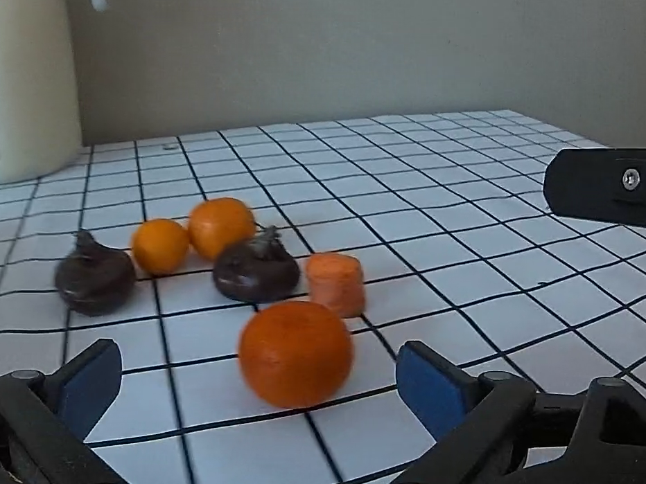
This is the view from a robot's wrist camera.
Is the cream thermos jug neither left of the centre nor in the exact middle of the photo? No.
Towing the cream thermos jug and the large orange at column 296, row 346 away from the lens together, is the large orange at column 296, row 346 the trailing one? Yes.
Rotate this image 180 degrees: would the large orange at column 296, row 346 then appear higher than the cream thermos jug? Yes.
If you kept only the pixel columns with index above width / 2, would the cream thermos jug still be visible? No.
